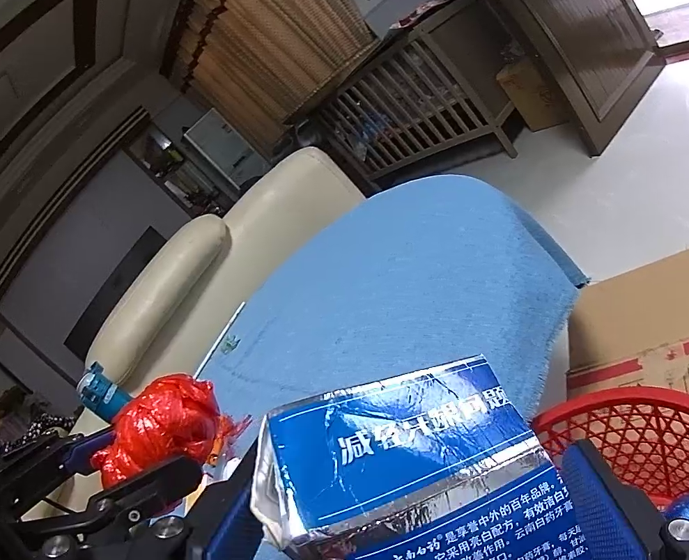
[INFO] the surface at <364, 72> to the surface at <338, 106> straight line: 41 cm
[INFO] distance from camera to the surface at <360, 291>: 58 cm
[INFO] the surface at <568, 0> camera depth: 134 cm
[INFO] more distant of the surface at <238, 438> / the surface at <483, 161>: the surface at <483, 161>
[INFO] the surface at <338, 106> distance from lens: 258 cm
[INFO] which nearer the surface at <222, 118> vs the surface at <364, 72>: the surface at <364, 72>
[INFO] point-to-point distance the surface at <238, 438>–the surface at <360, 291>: 26 cm
